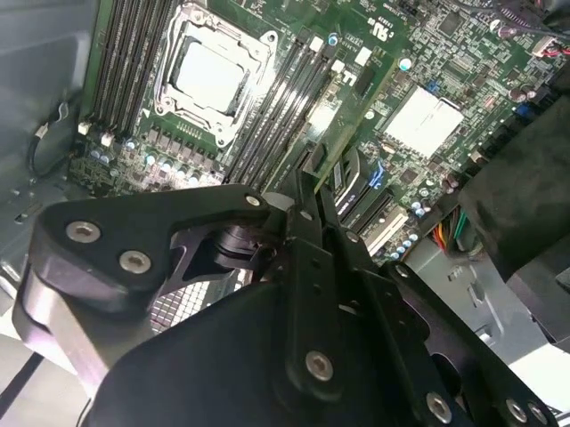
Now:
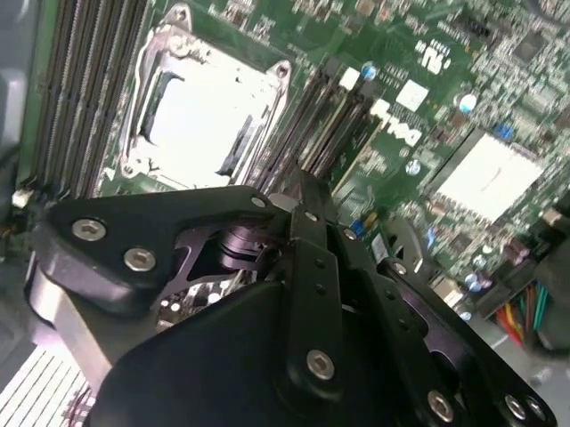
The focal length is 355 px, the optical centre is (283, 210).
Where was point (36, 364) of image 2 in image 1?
hidden
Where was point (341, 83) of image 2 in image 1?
[311, 47]
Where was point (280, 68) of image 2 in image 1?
[269, 36]
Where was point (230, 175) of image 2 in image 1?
[233, 116]
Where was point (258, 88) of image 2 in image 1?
[254, 50]
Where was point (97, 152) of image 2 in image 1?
[138, 96]
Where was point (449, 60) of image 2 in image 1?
[392, 32]
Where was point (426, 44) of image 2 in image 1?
[375, 20]
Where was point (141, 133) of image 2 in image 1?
[169, 82]
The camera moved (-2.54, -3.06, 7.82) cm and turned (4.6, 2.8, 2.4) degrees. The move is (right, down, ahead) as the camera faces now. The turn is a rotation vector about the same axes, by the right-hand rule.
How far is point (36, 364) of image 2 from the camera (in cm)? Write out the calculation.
Same point in image 1: hidden, so can't triangulate
Depth ≈ 21.4 cm
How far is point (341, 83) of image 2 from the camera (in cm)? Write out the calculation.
Same point in image 1: (311, 47)
Lens distortion: small
With the camera's turn undone = (311, 47) rotated by (-4.6, -2.8, -2.4) degrees = (287, 80)
Shift in x = 287 − 341 = -54 px
Pixels from centre = 287 − 283 = 4 px
Depth = (focal length × move right − pixels from centre × move ahead) / shift = (355 × (-2.54) − 4 × 7.82) / (-54) = (-901.7 − 31.28) / (-54) = -932.98 / (-54) = 17.3 cm
